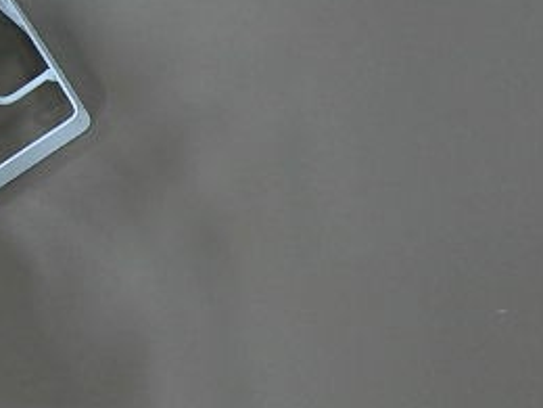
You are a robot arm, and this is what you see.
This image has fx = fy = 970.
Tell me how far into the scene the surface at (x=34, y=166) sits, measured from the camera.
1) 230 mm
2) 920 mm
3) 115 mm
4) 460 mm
4) 460 mm
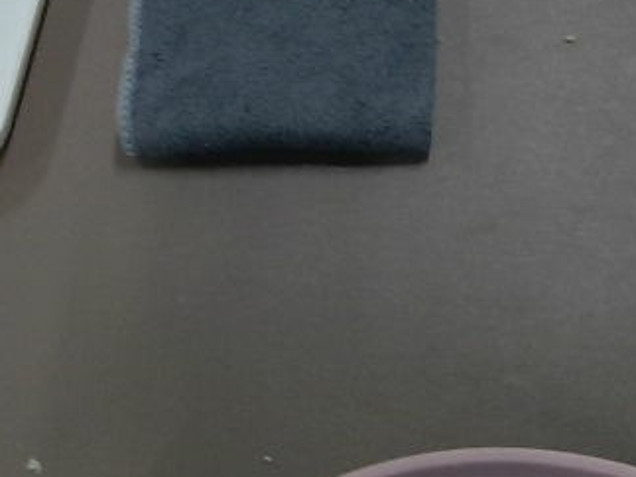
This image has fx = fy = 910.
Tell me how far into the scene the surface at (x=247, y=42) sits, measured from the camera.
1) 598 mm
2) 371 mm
2) 371 mm
